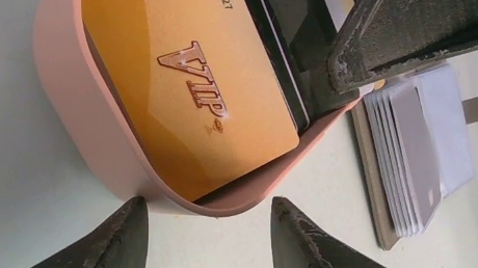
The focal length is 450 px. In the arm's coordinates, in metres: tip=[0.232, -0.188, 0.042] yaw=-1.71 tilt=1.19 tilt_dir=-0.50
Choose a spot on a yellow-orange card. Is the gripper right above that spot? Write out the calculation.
Yellow-orange card: at (169, 24)
Going straight down, the gripper lands at: (208, 206)
Offset right in the picture ≈ -0.016 m
Offset up in the picture ≈ 0.061 m
Picture right, in the arm's axes = (cos(yaw), sin(yaw)) = (cos(-1.71), sin(-1.71)) = (-0.139, -0.990)
Picture up, in the arm's axes = (-sin(yaw), cos(yaw)) = (0.990, -0.139)
Move = offset right × picture right + offset up × picture up = -0.016 × (-0.139, -0.990) + 0.061 × (0.990, -0.139) = (0.063, 0.007) m
New position = tip + move = (0.232, -0.188) + (0.063, 0.007) = (0.295, -0.181) m
Length of the move = √(0.063² + 0.007²) = 0.063 m
Lined up (within 0.02 m)? 0.063 ≥ 0.02, so no
